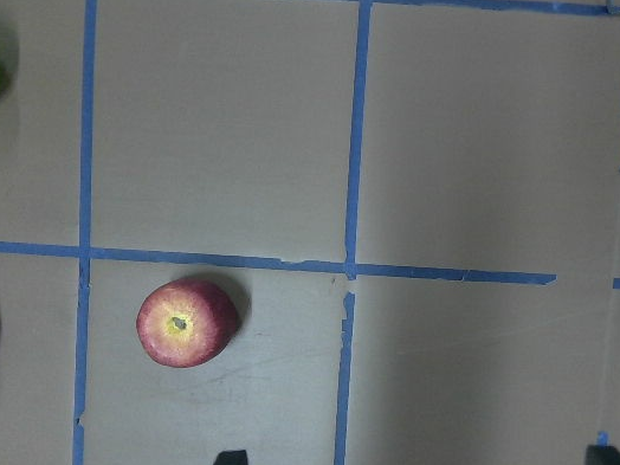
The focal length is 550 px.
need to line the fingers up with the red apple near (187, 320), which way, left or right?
Left.
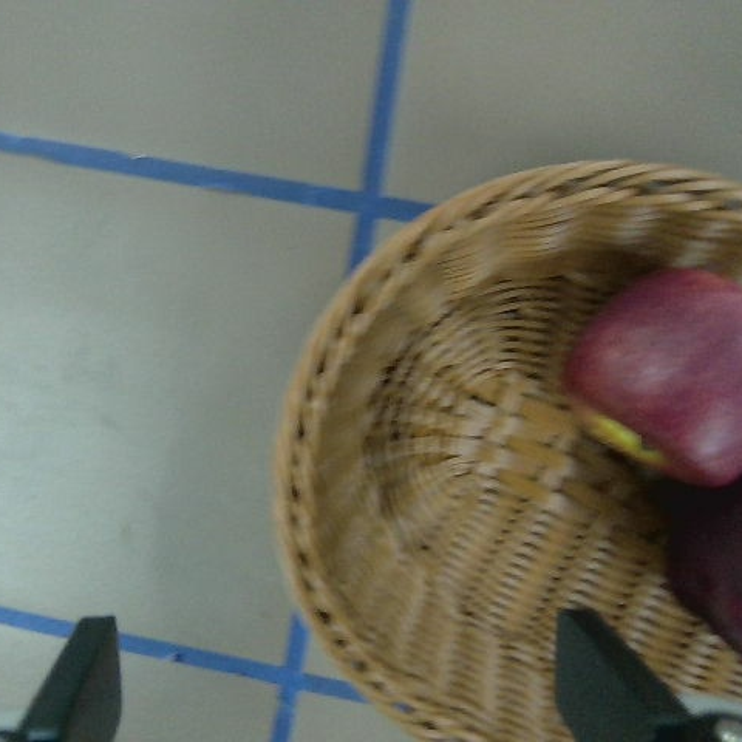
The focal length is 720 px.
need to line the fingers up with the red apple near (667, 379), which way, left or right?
Right.
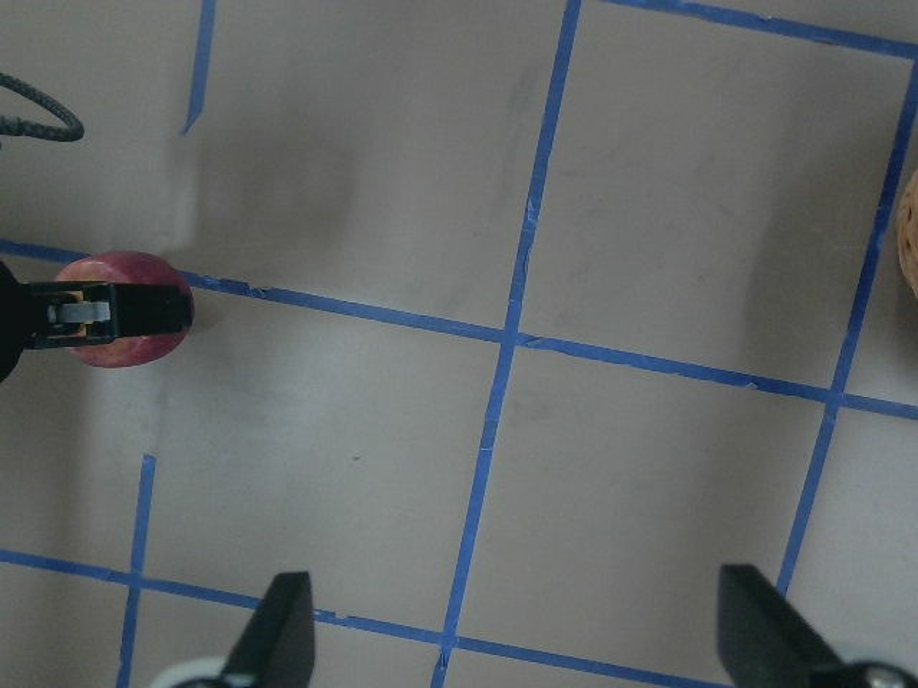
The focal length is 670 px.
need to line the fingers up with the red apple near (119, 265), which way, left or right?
Left.
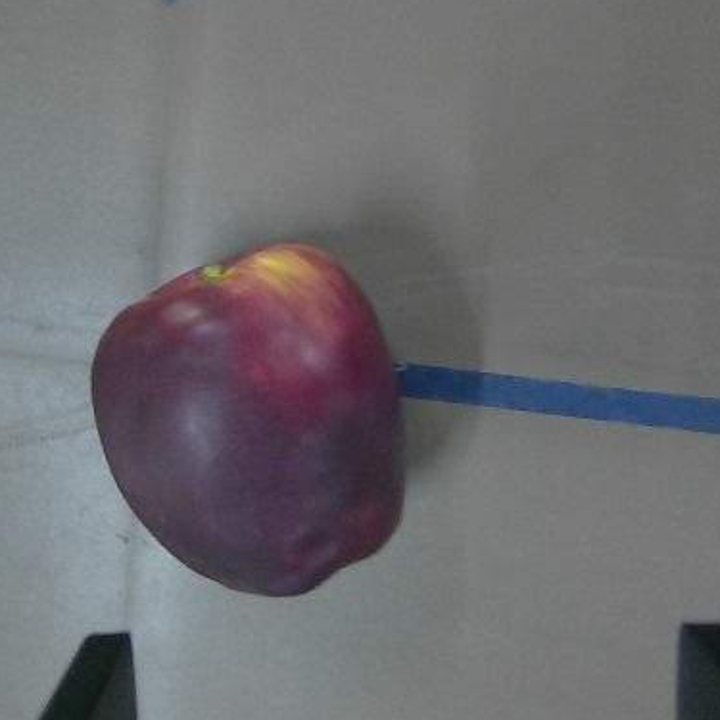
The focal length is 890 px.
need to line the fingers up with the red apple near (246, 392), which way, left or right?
Left.
